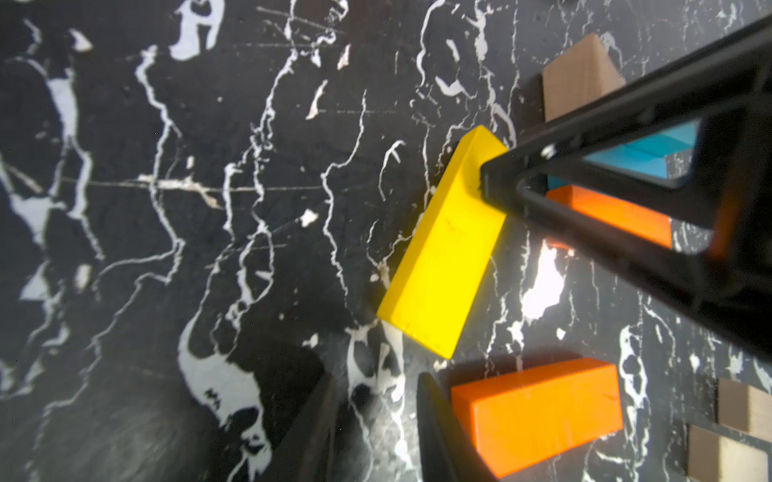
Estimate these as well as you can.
The left/right gap between the gripper fingers and the orange block at pixel x=529, y=414 measures 6.4 centimetres to the right.
Aiming the tool tip at the yellow block at pixel x=432, y=290 without moving forward requires 2.0 centimetres to the right and 2.6 centimetres up.
Counting only the direction the gripper points, the yellow block at pixel x=432, y=290 is ahead of the jaw tips by 1.8 centimetres.
For the fingertips to be even with the orange block at pixel x=529, y=414, the arm must advance 0.7 centimetres.
